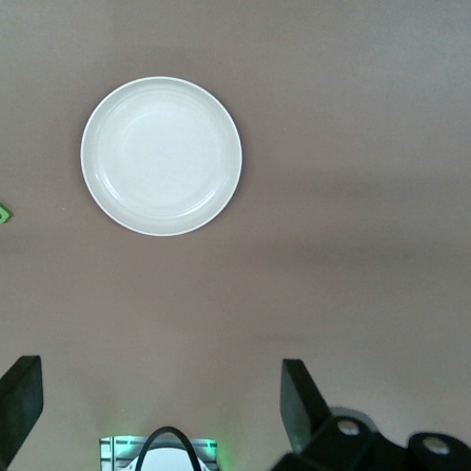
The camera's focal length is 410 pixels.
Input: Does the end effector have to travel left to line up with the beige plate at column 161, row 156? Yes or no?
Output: Yes
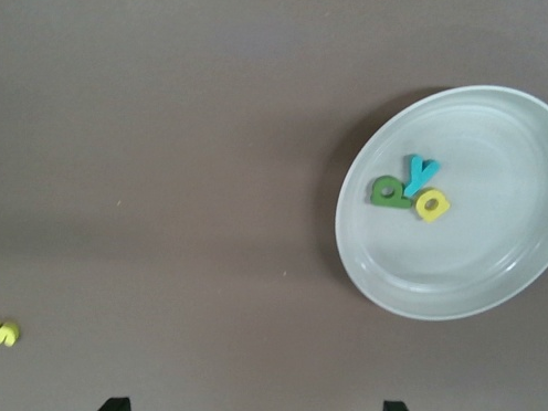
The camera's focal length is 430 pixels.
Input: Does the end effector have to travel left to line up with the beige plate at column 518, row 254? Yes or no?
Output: No
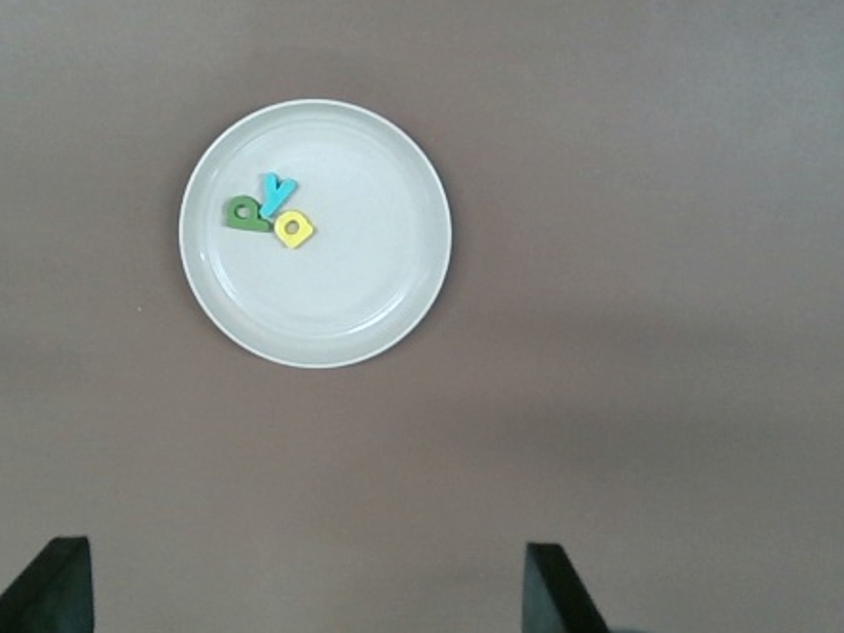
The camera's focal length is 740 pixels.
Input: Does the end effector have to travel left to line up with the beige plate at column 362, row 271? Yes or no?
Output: No
